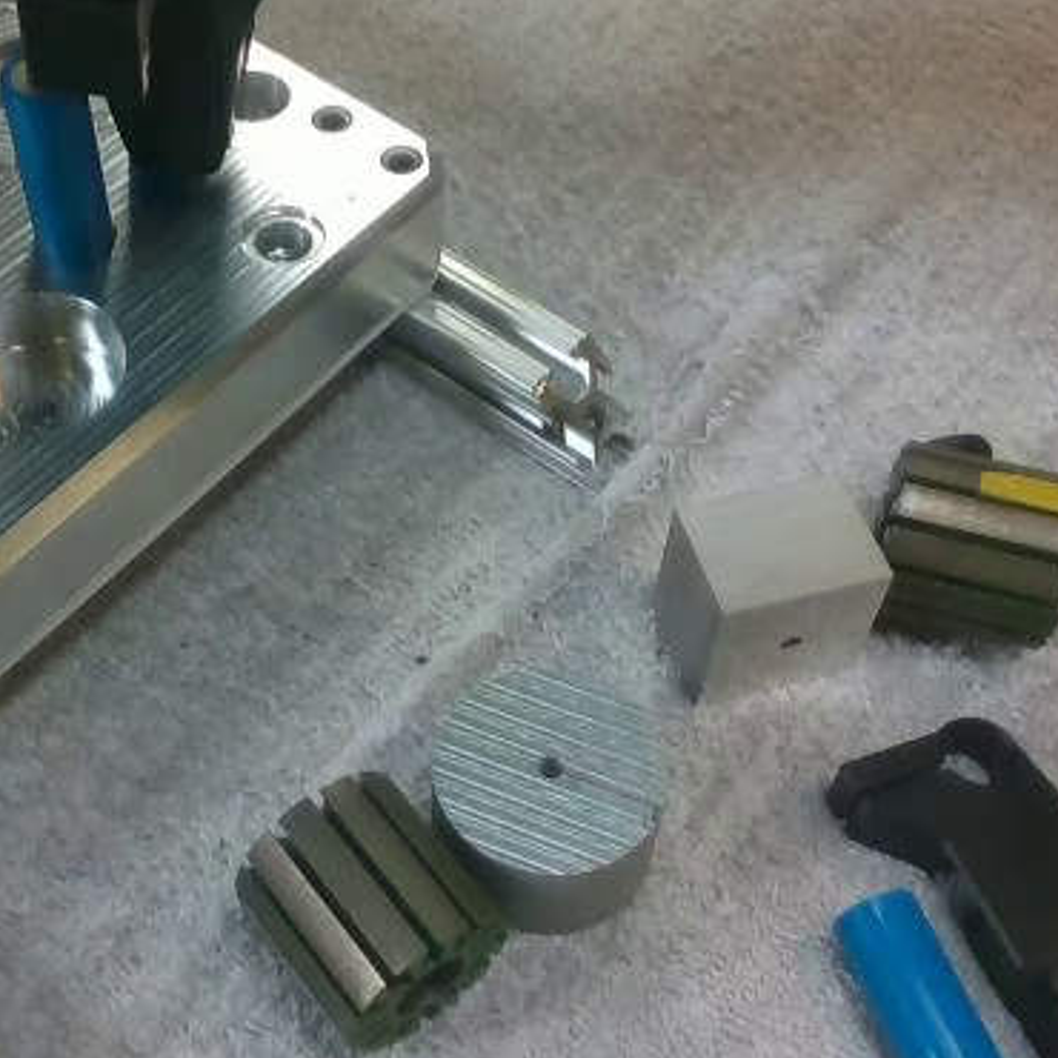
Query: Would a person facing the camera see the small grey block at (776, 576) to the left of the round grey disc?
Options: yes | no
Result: yes
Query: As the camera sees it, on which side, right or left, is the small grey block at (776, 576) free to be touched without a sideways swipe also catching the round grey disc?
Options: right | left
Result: right
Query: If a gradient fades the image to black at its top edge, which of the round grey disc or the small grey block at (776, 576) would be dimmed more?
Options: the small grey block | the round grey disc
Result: the small grey block
